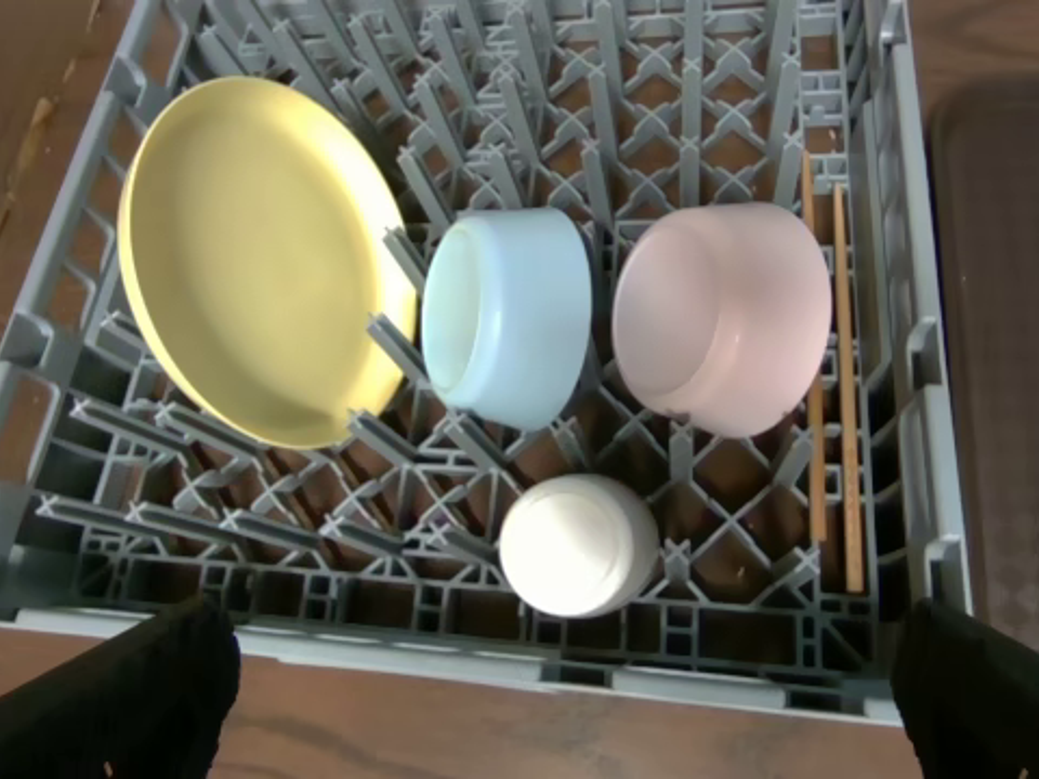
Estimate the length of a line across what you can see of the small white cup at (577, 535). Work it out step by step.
Physical size ≈ 5.8 cm
Opposite edges: (577, 474), (577, 617)
Size in the image = 617 − 474 = 143 px
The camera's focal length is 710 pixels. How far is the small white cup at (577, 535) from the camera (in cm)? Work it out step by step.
Distance = focal length × physical size / size in the image = 710 × 5.8 / 143 = 28.8 cm
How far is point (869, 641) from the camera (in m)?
0.341
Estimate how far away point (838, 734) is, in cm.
34.2
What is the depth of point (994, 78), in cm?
44.4
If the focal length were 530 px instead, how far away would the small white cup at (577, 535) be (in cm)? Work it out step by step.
Distance = focal length × physical size / size in the image = 530 × 5.8 / 143 = 21.5 cm
